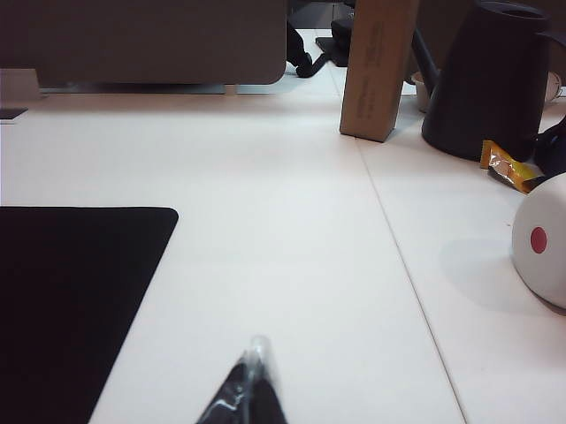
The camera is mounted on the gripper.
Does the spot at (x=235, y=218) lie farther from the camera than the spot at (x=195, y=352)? yes
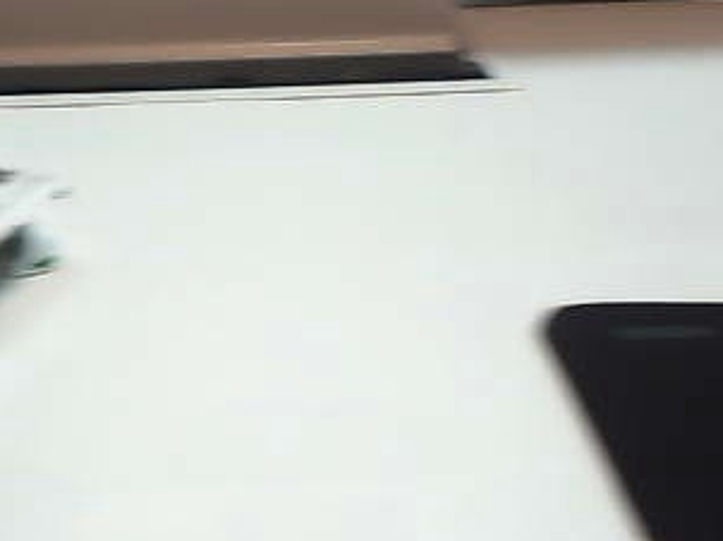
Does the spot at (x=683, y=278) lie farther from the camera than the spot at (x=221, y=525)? yes
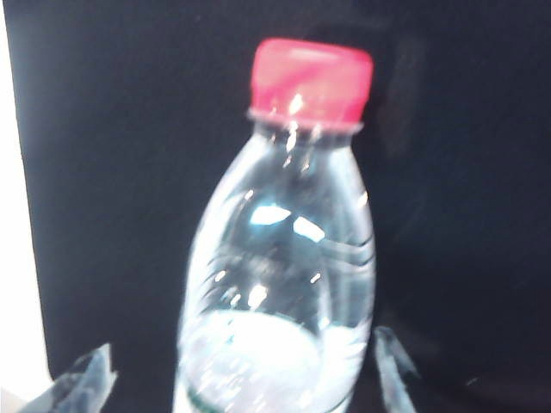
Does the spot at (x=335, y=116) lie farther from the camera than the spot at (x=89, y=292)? no
